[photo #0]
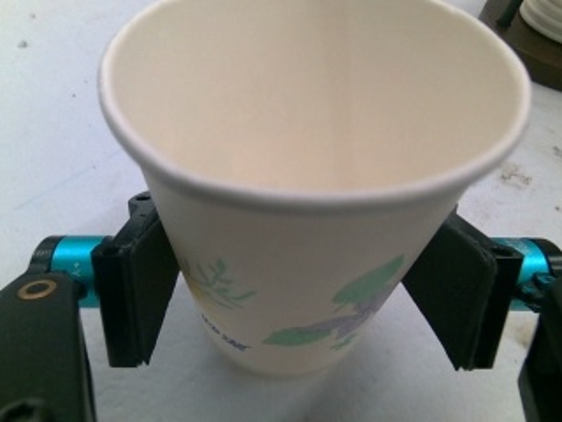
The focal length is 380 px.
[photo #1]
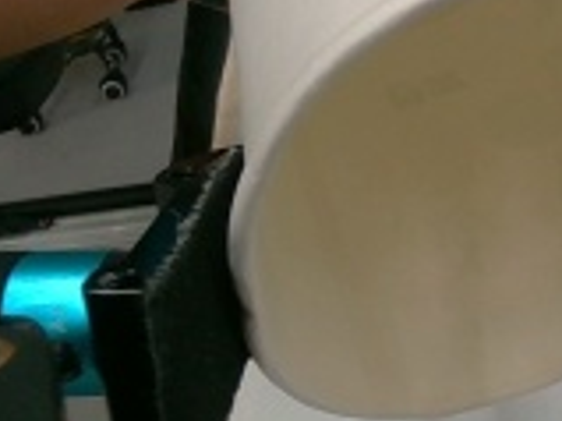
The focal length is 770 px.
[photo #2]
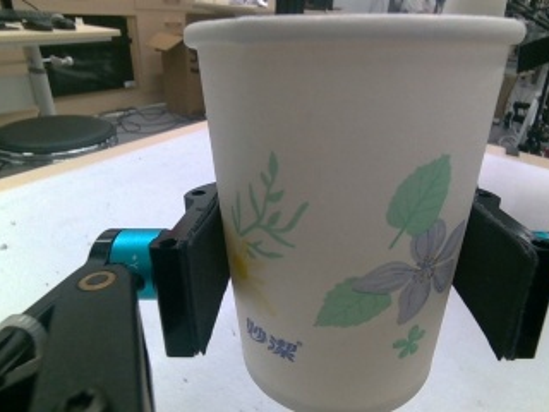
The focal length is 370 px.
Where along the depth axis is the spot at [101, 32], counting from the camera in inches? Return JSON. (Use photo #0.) {"answer_in": 8.7}
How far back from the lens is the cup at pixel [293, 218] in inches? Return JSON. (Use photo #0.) {"answer_in": 1.7}
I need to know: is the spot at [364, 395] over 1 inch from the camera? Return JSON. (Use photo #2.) {"answer": true}
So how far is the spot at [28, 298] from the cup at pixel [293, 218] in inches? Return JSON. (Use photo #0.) {"answer_in": 1.9}
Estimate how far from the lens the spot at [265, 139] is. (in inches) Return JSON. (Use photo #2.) {"answer_in": 2.5}
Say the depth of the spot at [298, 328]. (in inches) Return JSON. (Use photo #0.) {"answer_in": 2.7}
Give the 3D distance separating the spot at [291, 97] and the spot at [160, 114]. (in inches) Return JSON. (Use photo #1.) {"answer_in": 74.9}
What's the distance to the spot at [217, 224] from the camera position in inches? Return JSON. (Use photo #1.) {"answer_in": 3.5}
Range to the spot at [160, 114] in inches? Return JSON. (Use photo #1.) {"answer_in": 76.4}
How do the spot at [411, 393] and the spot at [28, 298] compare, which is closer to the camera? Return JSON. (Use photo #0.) {"answer": "spot at [28, 298]"}
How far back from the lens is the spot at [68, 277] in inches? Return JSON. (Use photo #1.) {"answer_in": 3.4}
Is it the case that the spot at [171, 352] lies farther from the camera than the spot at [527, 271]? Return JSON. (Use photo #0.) {"answer": true}
